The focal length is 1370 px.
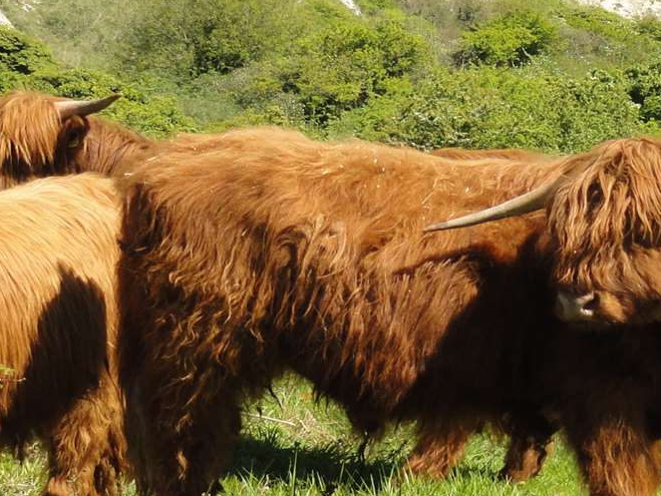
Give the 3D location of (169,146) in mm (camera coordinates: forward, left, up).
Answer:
(6710, 767, 494)

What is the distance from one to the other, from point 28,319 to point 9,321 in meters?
0.10

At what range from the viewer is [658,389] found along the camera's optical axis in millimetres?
5364

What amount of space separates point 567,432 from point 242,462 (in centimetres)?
283

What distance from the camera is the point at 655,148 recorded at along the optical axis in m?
5.15

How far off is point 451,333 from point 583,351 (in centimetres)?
54

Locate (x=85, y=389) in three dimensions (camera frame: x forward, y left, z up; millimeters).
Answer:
(6818, 1168, -675)

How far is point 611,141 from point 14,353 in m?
3.07

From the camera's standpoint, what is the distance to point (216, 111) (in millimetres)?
66815

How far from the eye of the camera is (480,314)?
5.50m

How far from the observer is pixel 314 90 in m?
65.0

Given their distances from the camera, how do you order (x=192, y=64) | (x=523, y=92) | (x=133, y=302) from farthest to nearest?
1. (x=192, y=64)
2. (x=523, y=92)
3. (x=133, y=302)

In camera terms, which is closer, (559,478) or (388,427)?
(388,427)

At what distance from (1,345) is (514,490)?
2565 millimetres

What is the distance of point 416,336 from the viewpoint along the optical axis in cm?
550

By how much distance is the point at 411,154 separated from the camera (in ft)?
19.8

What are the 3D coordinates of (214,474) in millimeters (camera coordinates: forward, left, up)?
(6058, 487, -968)

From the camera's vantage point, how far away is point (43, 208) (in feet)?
23.1

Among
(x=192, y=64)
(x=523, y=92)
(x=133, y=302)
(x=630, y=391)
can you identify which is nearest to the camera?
(x=630, y=391)

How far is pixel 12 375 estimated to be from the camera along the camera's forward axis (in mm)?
6075

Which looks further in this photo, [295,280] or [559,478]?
[559,478]

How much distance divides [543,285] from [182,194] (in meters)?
1.62

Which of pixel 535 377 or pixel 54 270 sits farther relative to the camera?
pixel 54 270
